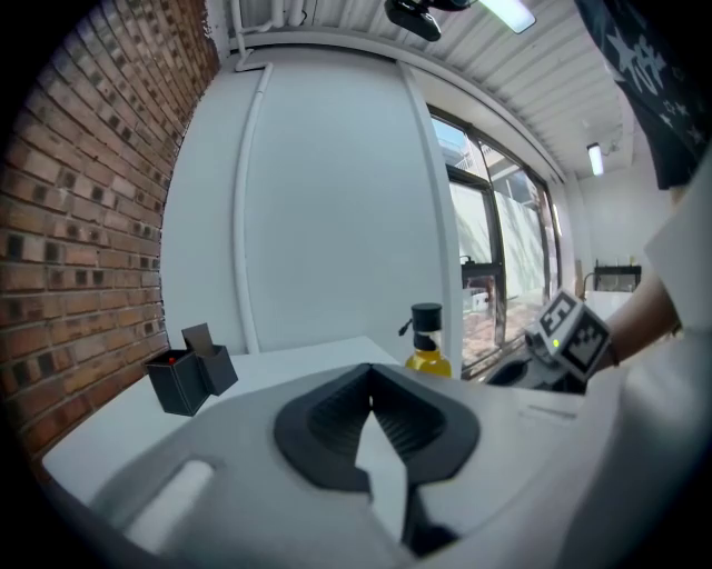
Can you tell me which is farther away, the spot at x=486, y=217 or the spot at x=329, y=338? The spot at x=486, y=217.
Which is closer to where the photo was taken from, the spot at x=446, y=178 or the spot at x=467, y=331? The spot at x=446, y=178.
camera-to-spot at x=415, y=259 minus camera-to-bottle @ x=426, y=345? [metres] Roughly is fine. 0.56 m.
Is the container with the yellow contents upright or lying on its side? Upright
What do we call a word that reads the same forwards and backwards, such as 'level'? A word that reads the same in both directions is called a palindrome.
What is the distance between the camera and the spot at x=293, y=361? [metres] Roughly is fine. 0.46 m.
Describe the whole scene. A white table stands in a bright room with a brick wall on one side, a plain pale wall ahead and tall windows on the other side. Dark box-like objects and a container with yellow contents sit on the table. A person's arm reaches in from the right near a device with black-and-white square markers, and a gripper fills the foreground.
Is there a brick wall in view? Yes, on the left
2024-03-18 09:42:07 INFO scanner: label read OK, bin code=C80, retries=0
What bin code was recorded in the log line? The recorded bin code was C80.
